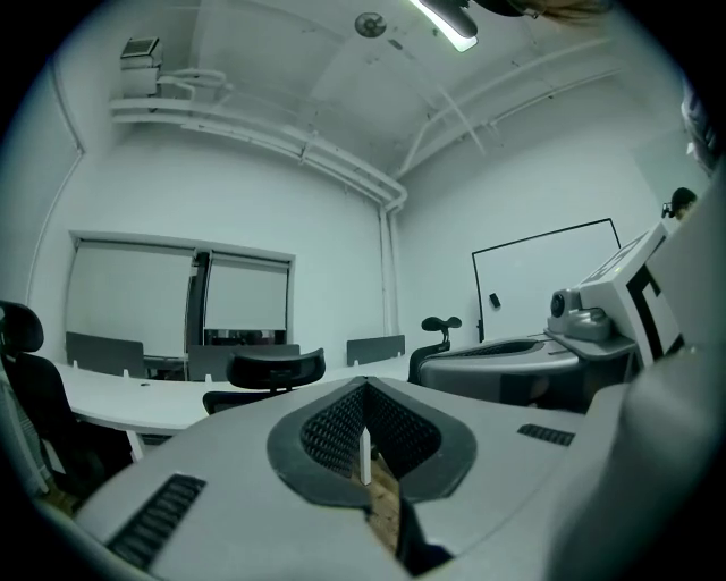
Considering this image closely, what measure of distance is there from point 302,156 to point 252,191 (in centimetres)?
60.4

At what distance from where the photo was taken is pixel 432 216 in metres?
1.97

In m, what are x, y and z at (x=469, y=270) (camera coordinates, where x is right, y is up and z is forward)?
(1.082, 0.215, 1.599)

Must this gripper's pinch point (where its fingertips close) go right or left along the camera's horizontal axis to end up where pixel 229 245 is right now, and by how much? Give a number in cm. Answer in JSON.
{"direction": "left", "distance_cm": 108.4}

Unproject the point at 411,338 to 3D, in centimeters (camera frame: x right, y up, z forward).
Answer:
(57.6, -57.7, 200.8)

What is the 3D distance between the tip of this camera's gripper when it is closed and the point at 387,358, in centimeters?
179.3

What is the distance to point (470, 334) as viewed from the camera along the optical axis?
151.1cm

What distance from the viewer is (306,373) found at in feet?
1.71

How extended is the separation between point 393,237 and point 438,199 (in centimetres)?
78.0

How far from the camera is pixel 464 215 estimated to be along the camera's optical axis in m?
1.66

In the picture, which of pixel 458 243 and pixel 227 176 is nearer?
pixel 227 176

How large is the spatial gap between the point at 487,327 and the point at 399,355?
995 millimetres

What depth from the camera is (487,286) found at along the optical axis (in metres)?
1.21

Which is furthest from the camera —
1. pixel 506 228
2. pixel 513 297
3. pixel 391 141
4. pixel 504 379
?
pixel 391 141

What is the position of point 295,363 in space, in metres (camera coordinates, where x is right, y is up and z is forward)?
(-0.207, -0.219, 0.476)

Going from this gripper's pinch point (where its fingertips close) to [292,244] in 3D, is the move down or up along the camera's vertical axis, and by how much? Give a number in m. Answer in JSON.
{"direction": "up", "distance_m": 0.482}

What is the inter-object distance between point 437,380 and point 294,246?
1.59m

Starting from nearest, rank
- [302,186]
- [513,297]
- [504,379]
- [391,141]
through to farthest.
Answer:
[504,379], [513,297], [302,186], [391,141]

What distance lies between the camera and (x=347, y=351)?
150.6 centimetres

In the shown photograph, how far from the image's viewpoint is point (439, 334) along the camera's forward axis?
176.3 cm

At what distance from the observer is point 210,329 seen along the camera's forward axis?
109.2cm

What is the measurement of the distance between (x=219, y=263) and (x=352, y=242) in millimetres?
1342

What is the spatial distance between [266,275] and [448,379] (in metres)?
1.66

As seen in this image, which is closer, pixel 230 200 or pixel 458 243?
pixel 230 200

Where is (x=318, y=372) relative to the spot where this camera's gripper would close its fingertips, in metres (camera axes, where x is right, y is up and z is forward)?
(-0.171, -0.237, 0.457)

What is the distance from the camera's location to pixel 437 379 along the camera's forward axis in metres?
0.12
